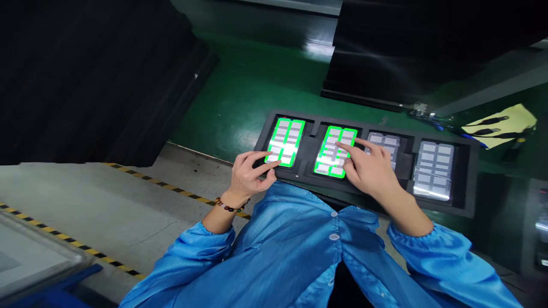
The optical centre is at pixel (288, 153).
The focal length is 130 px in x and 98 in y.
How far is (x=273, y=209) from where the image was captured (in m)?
0.434

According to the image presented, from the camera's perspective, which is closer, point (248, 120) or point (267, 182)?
point (267, 182)

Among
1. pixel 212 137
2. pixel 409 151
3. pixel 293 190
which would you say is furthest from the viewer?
pixel 293 190

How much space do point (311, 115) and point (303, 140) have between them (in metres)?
0.085

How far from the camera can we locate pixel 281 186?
0.505 m

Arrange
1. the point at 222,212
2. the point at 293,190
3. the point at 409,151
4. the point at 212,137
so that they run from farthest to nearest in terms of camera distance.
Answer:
the point at 293,190, the point at 212,137, the point at 409,151, the point at 222,212

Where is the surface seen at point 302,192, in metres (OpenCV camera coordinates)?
(0.049, 0.181, 0.460)

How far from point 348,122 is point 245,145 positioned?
10.95 inches

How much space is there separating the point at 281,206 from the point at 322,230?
0.182 meters

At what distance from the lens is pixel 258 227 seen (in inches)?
15.37

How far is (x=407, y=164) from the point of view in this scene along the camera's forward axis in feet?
1.046

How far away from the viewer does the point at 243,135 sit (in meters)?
0.378

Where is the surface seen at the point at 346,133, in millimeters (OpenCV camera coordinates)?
(144, -62, 329)

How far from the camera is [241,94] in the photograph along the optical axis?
1.286ft

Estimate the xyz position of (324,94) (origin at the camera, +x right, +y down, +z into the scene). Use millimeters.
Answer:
(95, -204, 352)

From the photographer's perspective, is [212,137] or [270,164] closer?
[270,164]

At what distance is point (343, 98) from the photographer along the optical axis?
34.5cm

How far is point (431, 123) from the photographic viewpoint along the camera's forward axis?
33.5 centimetres

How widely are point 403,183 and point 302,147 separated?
24.9 centimetres

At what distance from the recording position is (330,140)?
0.329 m

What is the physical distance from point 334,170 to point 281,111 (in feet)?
0.770

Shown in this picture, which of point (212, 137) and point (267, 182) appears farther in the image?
point (212, 137)

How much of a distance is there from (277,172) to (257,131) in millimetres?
167
